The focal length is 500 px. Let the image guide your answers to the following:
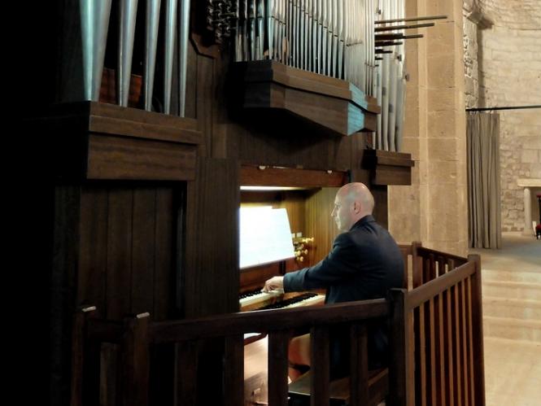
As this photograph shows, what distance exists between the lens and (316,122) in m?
2.46

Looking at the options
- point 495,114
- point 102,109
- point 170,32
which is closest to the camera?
point 102,109

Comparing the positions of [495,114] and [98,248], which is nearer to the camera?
[98,248]

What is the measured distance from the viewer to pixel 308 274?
2.55 meters

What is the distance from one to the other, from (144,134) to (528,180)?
12022 millimetres

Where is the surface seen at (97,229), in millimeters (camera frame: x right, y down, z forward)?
(-608, 91, 1781)

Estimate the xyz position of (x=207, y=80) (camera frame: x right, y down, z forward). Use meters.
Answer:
(-0.28, -0.55, 2.26)

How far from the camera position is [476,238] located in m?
9.80

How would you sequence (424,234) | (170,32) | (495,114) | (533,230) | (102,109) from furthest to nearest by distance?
(533,230), (495,114), (424,234), (170,32), (102,109)

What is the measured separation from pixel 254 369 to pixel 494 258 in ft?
21.0

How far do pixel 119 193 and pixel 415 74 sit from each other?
5197 millimetres

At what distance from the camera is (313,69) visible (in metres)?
2.68

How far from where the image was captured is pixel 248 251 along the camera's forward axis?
298 cm

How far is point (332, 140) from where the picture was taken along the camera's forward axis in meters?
3.18

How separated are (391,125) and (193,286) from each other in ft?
7.87

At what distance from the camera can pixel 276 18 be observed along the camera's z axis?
7.77 feet

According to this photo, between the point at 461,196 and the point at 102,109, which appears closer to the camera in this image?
the point at 102,109

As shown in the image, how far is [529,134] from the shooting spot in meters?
13.4

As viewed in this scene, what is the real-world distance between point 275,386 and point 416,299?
0.73 meters

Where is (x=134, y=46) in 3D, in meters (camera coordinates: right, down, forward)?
(-0.54, -0.62, 2.02)

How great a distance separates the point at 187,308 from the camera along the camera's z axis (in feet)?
6.90

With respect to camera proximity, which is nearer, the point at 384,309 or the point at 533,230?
the point at 384,309

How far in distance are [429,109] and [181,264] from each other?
5.15 meters
